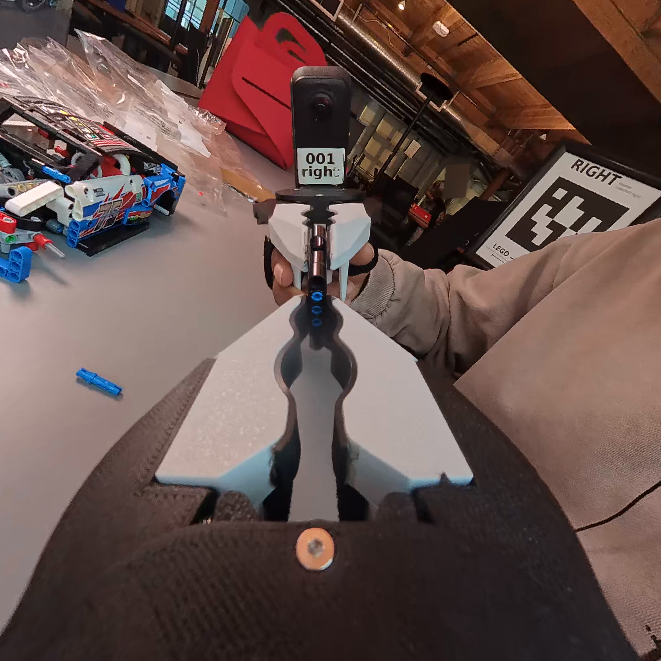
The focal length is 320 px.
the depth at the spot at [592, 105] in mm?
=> 3439 mm
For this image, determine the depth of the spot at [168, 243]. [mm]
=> 336 mm
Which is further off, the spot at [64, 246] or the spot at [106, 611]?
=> the spot at [64, 246]
